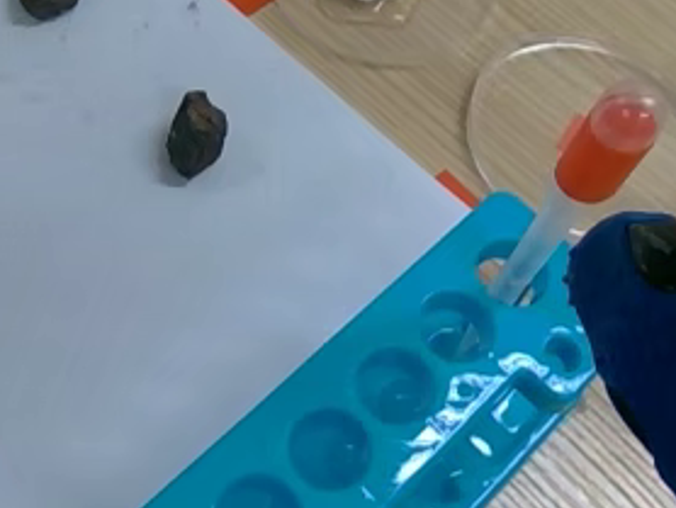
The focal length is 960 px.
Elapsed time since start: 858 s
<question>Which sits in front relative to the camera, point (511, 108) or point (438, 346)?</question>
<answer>point (438, 346)</answer>
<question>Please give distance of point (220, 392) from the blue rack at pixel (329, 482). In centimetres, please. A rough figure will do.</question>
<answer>about 6 cm</answer>
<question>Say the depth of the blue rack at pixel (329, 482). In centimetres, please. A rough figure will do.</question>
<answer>about 25 cm</answer>
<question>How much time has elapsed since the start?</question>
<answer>858 s</answer>
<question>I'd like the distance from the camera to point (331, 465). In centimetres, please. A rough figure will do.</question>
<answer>about 25 cm</answer>
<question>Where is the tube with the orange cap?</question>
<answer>The orange-capped tube is standing in a hole at the end of the blue rack.</answer>
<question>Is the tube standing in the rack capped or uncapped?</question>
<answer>Capped</answer>
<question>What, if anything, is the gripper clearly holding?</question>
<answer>Nothing that can be seen</answer>
